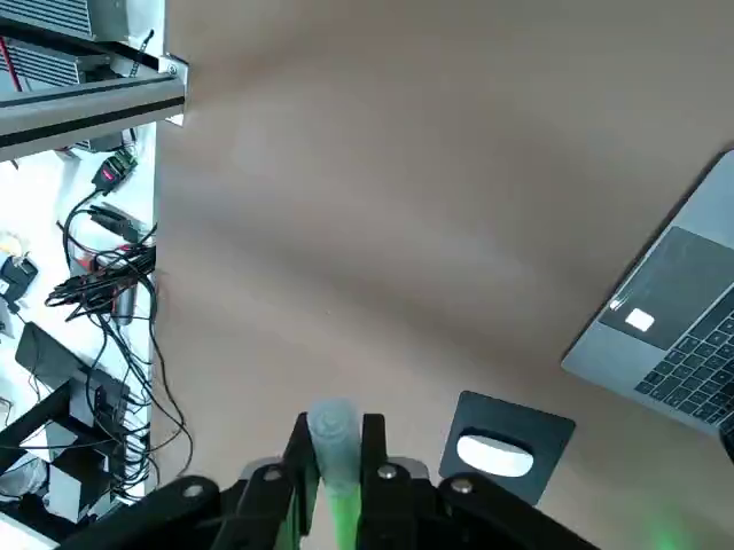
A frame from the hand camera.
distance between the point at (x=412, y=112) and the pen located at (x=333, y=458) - 42.3 cm
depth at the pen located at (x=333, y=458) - 13.7 cm
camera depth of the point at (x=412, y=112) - 48.3 cm
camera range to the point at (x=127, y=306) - 78.3 cm
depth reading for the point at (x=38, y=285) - 86.1 cm
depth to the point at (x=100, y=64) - 55.5 cm
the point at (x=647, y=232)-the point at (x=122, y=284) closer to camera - The point at (x=647, y=232)
